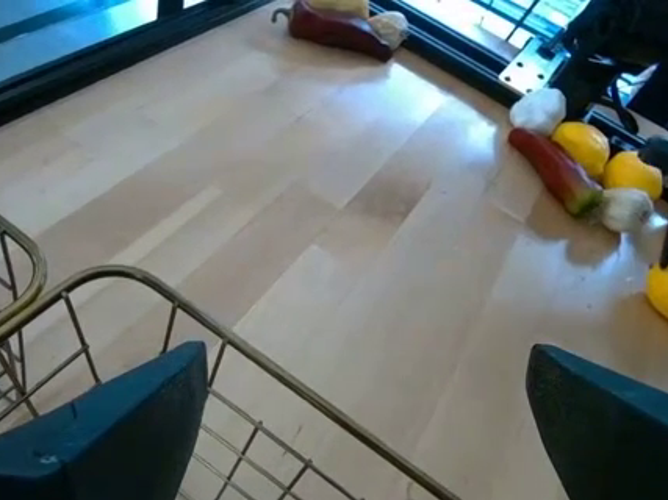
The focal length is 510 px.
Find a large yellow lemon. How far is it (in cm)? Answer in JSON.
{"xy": [621, 169], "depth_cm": 52.6}
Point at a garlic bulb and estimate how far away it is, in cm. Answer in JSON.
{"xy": [626, 210], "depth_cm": 48.8}
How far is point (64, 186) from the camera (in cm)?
36.6
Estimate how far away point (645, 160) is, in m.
0.410
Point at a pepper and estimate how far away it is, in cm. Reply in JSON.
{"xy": [330, 28], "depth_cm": 56.1}
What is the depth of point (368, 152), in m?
0.484
